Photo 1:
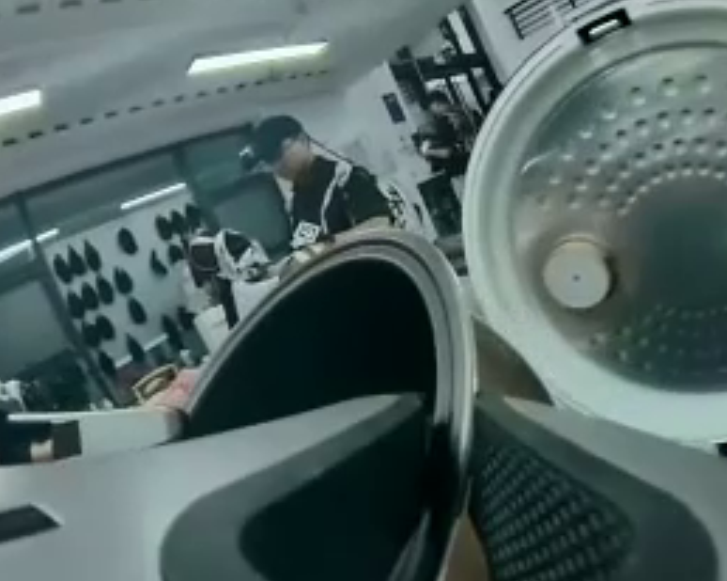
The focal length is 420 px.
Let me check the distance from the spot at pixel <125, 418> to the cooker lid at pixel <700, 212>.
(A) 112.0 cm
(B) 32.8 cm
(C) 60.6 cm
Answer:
(B)
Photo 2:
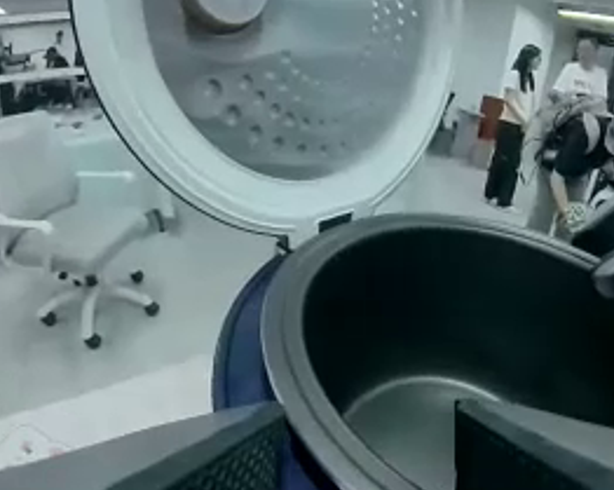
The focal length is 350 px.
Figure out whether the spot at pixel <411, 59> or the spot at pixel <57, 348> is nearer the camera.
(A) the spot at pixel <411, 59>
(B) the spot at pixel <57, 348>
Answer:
(A)
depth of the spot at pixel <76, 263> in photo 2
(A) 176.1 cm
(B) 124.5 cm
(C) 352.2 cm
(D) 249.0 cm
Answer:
(B)
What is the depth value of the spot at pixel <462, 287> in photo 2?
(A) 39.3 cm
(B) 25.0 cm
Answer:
(B)
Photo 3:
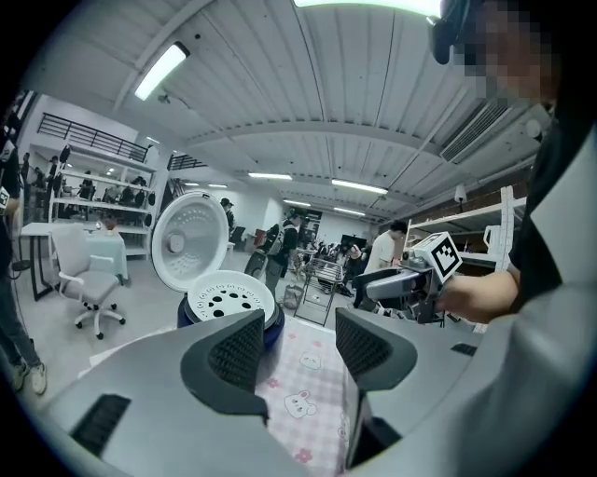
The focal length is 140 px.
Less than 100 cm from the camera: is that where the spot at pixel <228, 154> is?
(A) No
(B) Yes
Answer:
(A)
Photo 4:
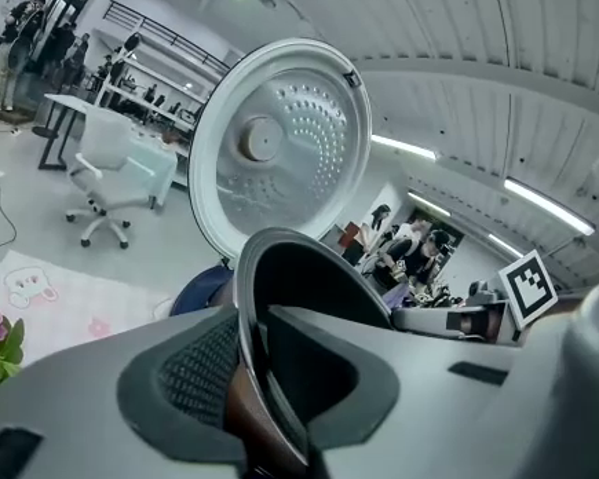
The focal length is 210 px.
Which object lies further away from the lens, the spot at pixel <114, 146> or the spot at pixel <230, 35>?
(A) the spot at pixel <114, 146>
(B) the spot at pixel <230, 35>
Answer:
(B)
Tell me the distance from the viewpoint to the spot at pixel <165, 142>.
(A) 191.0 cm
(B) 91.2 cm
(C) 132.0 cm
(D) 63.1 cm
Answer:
(A)
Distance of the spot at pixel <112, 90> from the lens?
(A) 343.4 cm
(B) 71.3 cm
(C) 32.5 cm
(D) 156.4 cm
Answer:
(D)
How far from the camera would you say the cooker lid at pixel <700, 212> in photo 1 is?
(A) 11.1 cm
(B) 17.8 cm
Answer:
(B)
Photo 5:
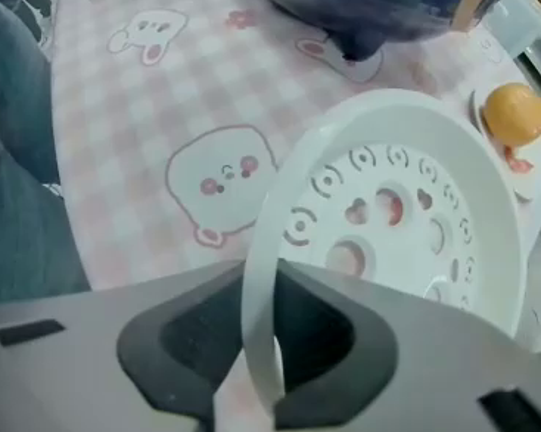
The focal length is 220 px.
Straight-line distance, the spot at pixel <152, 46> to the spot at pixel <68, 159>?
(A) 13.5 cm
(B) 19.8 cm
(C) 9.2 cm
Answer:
(A)
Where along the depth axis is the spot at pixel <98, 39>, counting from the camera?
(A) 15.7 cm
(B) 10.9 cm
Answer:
(A)
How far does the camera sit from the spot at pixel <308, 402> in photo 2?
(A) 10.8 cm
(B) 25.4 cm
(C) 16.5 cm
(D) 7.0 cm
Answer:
(A)
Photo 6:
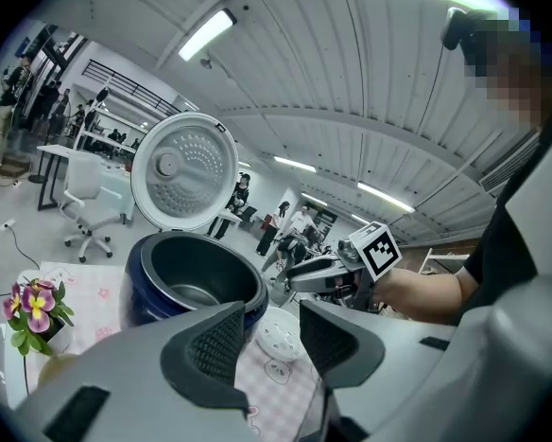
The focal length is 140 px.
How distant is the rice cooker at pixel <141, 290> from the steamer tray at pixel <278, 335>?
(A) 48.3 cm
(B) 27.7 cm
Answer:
(A)
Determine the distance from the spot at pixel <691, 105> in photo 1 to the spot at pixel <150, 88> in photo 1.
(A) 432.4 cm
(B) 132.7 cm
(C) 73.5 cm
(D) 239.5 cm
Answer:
(A)
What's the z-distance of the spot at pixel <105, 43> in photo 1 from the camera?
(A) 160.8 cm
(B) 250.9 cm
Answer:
(B)
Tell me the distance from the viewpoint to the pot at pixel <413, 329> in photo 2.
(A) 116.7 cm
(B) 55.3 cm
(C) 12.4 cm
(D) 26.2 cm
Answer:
(D)
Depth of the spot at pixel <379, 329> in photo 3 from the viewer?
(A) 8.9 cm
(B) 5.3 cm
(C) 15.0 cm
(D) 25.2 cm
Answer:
(B)
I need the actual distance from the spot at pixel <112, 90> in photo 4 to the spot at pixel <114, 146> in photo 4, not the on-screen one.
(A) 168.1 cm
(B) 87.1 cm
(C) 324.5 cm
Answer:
(A)
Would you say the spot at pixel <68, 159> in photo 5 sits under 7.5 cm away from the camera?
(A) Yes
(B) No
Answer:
(B)
